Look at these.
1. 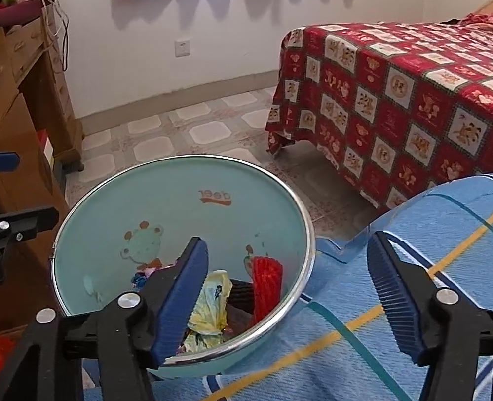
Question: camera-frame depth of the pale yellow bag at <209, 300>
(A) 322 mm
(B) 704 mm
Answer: A

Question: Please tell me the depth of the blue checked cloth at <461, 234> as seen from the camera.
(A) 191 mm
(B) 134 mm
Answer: A

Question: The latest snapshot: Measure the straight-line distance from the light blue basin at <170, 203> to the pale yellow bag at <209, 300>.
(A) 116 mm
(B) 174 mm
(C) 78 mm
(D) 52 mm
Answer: A

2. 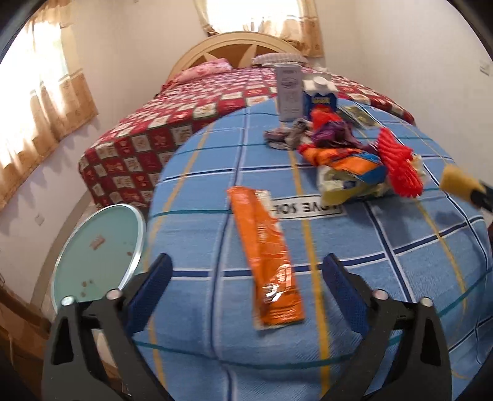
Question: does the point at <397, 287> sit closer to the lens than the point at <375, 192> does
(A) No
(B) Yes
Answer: B

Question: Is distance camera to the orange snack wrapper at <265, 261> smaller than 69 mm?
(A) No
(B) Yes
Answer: A

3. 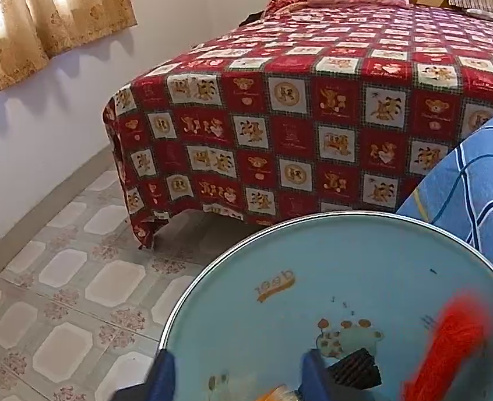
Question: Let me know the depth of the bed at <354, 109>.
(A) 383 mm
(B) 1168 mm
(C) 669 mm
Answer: C

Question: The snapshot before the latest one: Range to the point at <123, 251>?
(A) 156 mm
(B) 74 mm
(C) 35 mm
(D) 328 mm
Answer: D

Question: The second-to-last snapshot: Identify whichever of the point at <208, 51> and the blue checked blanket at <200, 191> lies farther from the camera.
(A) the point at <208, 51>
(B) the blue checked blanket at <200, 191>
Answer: A

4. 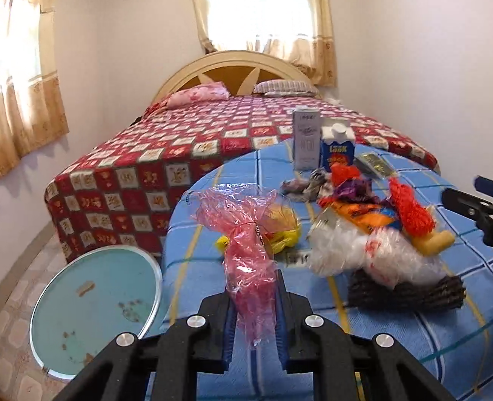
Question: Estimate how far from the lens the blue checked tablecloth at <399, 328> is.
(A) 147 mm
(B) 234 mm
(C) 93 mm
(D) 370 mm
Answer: A

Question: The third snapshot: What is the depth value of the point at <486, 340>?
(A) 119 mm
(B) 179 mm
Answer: B

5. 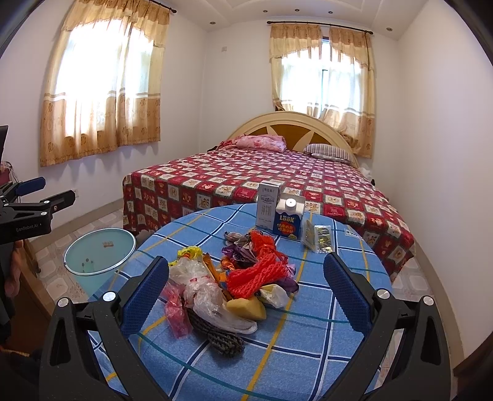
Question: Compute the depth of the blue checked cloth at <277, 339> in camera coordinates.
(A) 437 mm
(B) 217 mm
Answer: B

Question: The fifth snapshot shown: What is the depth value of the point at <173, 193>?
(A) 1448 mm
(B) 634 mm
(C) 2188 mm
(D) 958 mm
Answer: D

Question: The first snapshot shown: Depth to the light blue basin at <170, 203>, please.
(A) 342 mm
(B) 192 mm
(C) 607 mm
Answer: A

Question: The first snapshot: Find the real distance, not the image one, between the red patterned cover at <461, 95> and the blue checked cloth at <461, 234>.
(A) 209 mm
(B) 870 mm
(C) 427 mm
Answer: C

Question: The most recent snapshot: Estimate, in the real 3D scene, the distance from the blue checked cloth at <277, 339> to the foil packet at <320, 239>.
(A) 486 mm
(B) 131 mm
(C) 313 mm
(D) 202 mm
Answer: C

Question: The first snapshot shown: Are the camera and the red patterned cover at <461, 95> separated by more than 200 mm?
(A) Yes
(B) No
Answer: A

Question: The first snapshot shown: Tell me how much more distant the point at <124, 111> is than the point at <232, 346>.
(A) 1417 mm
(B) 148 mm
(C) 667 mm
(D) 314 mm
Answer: A

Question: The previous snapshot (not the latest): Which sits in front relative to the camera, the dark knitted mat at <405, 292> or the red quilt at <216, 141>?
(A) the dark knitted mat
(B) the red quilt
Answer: A

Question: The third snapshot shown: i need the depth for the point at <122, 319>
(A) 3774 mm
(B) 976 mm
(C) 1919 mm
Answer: B

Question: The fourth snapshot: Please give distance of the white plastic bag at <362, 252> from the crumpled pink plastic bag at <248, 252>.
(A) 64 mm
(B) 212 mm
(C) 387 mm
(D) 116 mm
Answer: D

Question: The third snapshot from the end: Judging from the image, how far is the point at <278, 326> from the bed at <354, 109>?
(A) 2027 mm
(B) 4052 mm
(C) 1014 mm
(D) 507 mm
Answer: D

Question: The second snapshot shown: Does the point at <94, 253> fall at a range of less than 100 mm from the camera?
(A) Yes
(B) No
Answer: B

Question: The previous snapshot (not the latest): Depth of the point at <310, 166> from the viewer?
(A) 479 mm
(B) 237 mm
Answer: A

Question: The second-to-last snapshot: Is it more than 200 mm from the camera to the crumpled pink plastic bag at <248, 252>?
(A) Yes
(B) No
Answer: B

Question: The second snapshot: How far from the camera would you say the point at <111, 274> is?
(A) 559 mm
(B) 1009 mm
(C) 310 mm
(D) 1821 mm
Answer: C

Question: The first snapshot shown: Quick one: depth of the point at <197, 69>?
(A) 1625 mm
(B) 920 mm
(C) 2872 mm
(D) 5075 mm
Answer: A

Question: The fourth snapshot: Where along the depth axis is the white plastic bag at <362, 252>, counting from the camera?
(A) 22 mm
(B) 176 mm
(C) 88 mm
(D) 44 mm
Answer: B

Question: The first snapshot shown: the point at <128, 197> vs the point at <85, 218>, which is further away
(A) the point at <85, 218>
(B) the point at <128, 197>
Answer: B

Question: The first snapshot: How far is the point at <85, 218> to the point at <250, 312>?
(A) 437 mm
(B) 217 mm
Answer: B

